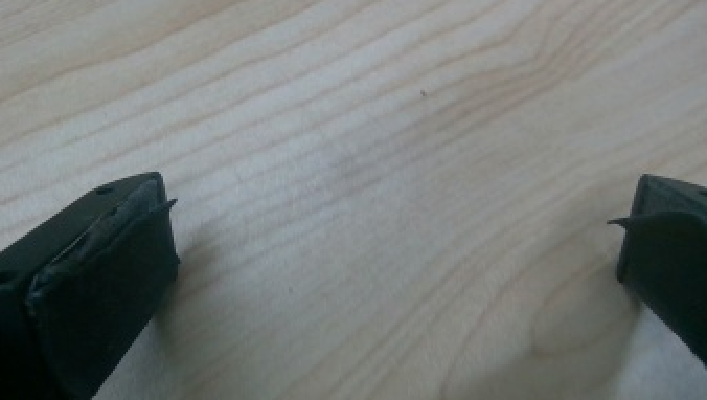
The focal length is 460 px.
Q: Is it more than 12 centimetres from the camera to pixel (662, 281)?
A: no
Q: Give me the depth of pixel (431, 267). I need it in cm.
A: 9.6 centimetres
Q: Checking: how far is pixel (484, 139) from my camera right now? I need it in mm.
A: 107 millimetres
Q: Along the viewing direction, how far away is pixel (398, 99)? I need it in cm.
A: 11.1 centimetres
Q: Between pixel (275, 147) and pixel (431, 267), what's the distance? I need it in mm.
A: 45 millimetres
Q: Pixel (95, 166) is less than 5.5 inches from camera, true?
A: yes
